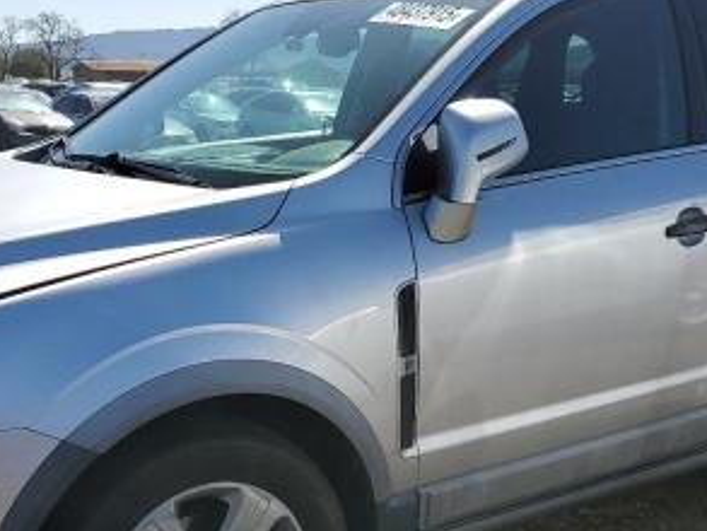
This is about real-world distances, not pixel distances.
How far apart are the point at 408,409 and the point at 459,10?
1147mm

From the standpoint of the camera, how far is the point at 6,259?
8.52 feet

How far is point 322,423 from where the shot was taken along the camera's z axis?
287 cm

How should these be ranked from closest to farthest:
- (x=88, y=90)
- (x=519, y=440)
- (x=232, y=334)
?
(x=232, y=334)
(x=519, y=440)
(x=88, y=90)

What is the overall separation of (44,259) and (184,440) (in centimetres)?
48

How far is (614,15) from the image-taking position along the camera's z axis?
3636 millimetres

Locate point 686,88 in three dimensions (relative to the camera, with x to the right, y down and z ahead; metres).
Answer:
(0.99, -0.52, 3.75)

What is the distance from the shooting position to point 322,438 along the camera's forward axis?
9.52ft

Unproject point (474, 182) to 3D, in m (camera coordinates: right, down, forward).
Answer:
(0.28, -0.19, 2.94)

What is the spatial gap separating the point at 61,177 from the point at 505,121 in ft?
3.86

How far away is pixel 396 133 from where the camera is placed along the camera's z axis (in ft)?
10.1

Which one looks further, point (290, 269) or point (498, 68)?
point (498, 68)

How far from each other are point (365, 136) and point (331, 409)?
0.72 m

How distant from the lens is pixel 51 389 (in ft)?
7.94

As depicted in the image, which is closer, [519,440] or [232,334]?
[232,334]

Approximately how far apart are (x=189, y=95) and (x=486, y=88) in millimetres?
1004

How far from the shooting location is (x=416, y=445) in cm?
300

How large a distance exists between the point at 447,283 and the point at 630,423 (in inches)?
33.4

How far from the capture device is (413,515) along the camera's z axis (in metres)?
3.04

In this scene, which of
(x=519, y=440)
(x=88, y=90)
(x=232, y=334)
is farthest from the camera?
(x=88, y=90)

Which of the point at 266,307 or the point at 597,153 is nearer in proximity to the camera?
the point at 266,307

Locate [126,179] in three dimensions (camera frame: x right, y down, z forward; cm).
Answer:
(-58, -22, 316)

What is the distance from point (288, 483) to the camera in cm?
277
